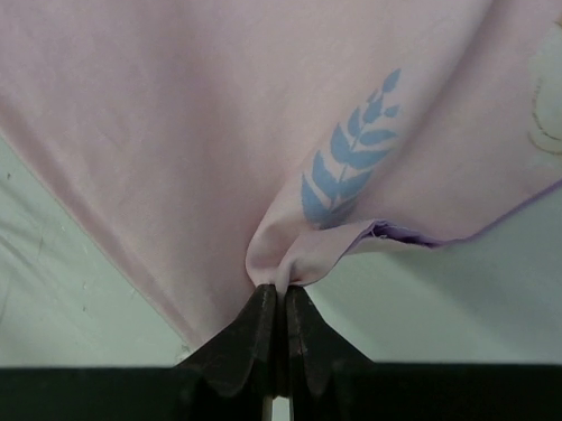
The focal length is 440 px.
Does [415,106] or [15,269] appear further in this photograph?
[15,269]

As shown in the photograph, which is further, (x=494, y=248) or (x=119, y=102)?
(x=119, y=102)

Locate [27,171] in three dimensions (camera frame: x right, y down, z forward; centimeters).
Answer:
(-16.6, -2.5, 28.8)

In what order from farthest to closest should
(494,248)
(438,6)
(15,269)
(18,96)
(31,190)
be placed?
(15,269) → (31,190) → (18,96) → (494,248) → (438,6)

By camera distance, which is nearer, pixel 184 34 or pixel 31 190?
pixel 184 34

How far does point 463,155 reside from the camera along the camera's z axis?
0.170m

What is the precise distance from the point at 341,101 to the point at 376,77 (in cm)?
1.7

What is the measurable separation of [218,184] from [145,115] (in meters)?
0.056

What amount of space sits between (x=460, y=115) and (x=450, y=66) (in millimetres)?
19

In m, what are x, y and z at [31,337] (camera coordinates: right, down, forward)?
(-0.197, 0.101, 0.343)

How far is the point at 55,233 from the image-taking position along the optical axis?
294mm

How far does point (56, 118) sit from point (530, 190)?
9.91 inches

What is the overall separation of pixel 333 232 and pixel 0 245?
28.3 cm

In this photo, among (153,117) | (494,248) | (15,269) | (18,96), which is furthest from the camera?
(15,269)

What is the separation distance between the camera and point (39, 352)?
0.344m

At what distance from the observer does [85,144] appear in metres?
0.259

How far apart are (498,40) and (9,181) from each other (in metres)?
0.299

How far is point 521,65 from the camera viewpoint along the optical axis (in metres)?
0.161

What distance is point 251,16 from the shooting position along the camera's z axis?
19.9 cm

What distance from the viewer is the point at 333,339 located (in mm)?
92

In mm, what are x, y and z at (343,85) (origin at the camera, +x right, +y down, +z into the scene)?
(25, -50, 180)

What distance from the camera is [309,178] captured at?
16.4 cm

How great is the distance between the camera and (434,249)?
189 mm
